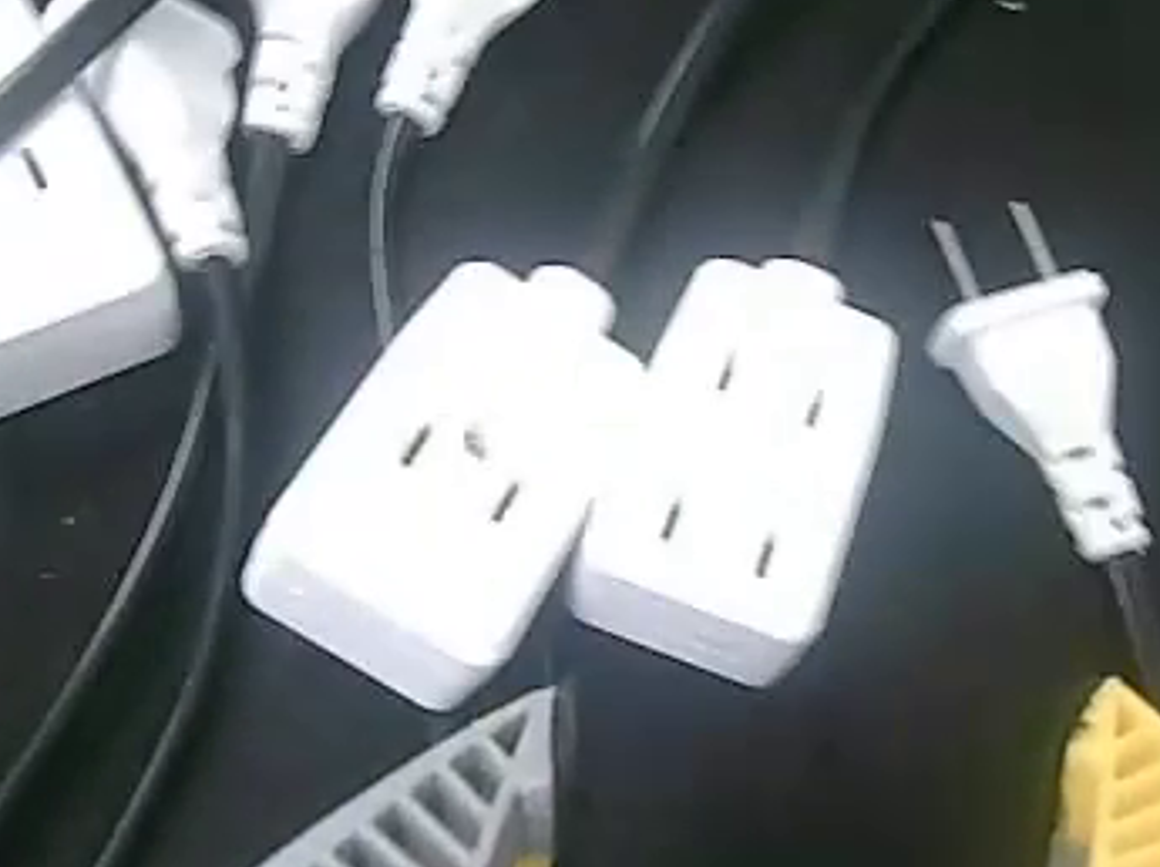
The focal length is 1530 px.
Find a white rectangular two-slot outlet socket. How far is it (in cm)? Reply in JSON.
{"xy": [421, 532], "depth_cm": 17.0}
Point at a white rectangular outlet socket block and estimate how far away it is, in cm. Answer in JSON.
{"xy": [727, 509], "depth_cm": 18.2}
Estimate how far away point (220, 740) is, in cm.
18.3
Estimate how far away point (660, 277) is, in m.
0.22
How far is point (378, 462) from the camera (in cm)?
17.2
